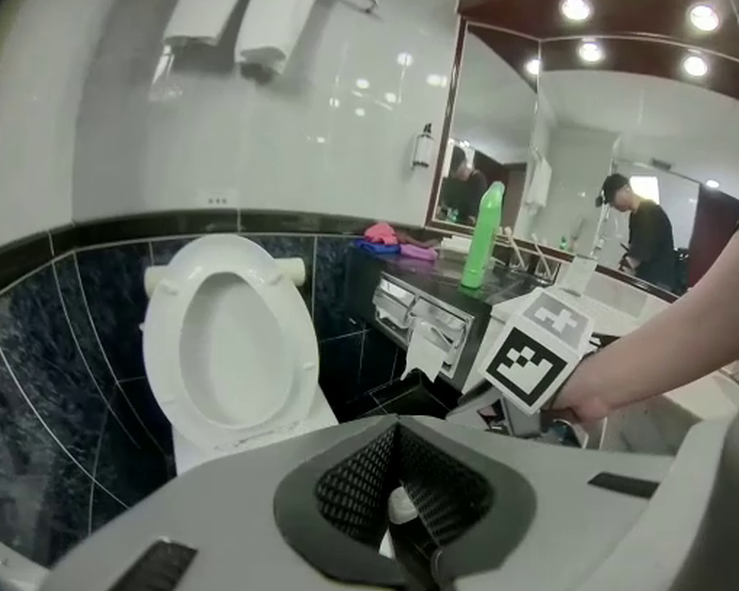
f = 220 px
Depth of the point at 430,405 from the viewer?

110.1 centimetres

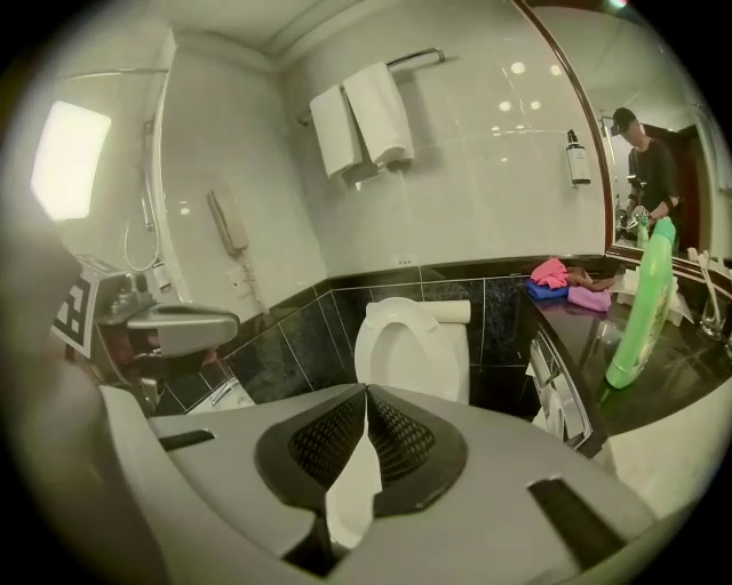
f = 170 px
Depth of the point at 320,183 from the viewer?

65.8 centimetres

